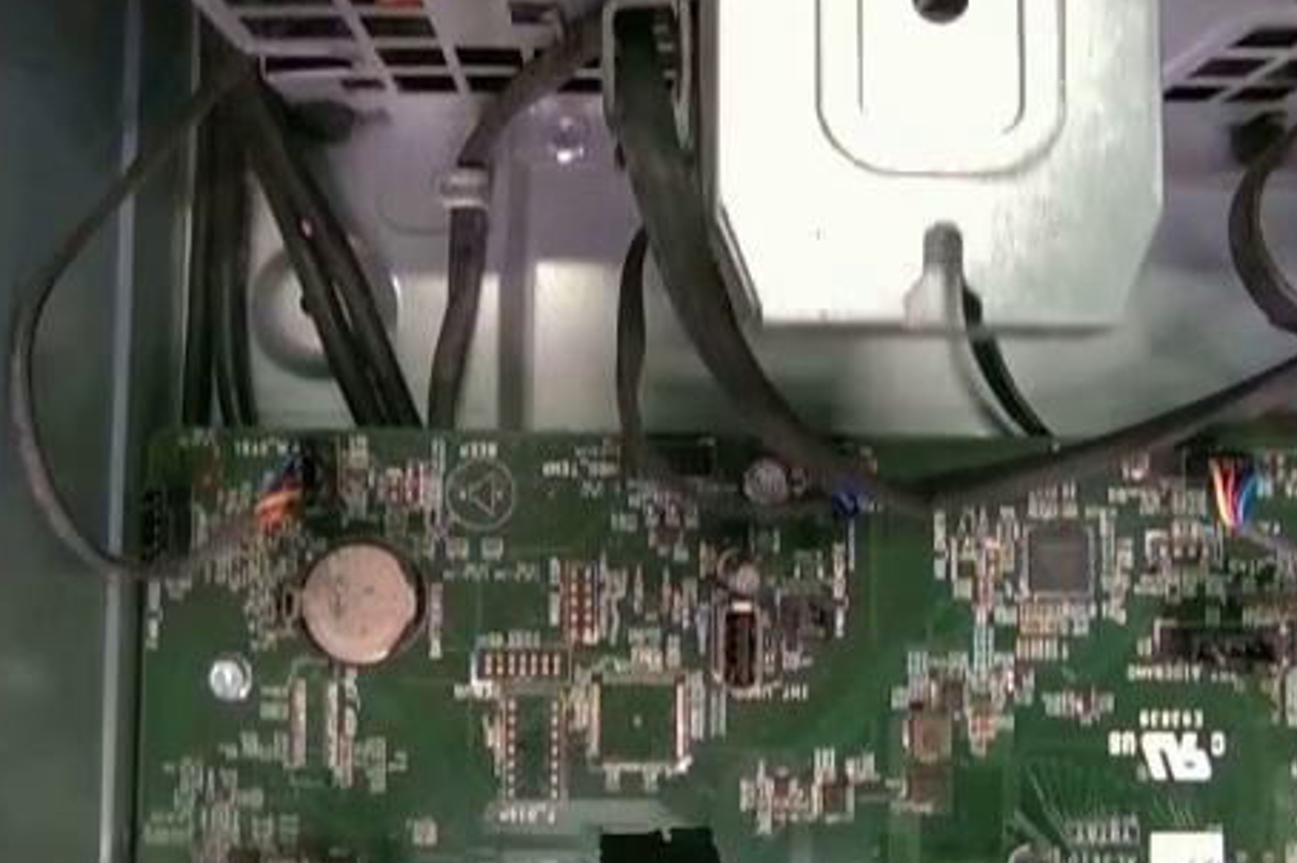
Width across the round coin battery seen at <361, 601>, please. (in inches) Tell me briefly.
Just about 0.9 inches.
How much distance lies between the silver metal cage seen at <941, 32> and the green circuit board seen at <1032, 687>, point to point? (in inches) Tell me briefly.
Looks like 4.9 inches.
When you look at this picture and think about how far things are from the camera, which would you say is nearer, the round coin battery seen at <361, 601> or the silver metal cage seen at <941, 32>? Tell me briefly.
The silver metal cage.
